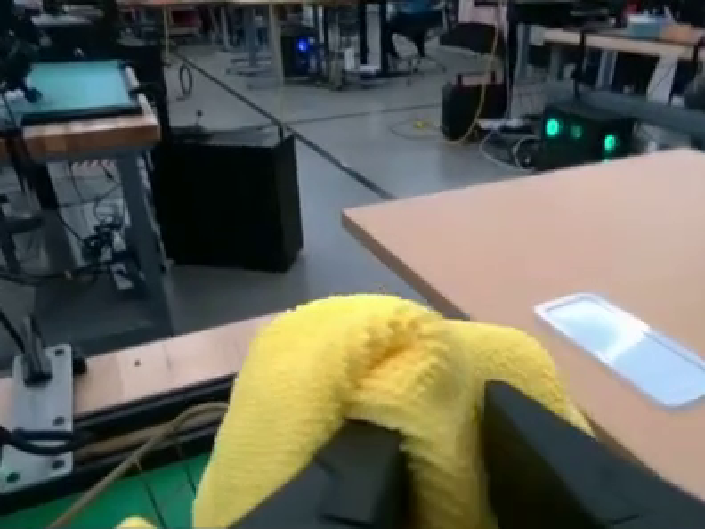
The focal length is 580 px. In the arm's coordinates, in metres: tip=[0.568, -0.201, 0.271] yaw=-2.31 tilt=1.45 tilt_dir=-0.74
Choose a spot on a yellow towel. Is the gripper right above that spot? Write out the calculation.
Yellow towel: at (358, 357)
Going straight down, the gripper lands at: (439, 419)
Offset right in the image ≈ -0.014 m
Offset up in the image ≈ -0.010 m (measured parallel to the ground, though from here the point appears above the landing spot)
Image right, in the arm's axes = (cos(yaw), sin(yaw)) = (cos(-2.31), sin(-2.31)) = (-0.674, -0.739)
Image up, in the arm's axes = (-sin(yaw), cos(yaw)) = (0.739, -0.674)
Move = offset right × image right + offset up × image up = -0.014 × (-0.674, -0.739) + (-0.010) × (0.739, -0.674) = (0.002, 0.017) m
Goal = tip + move = (0.568, -0.201) + (0.002, 0.017) = (0.570, -0.184) m
Distance to move = √(0.002² + 0.017²) = 0.017 m
Lined up (within 0.02 m)? 0.017 < 0.02, so yes
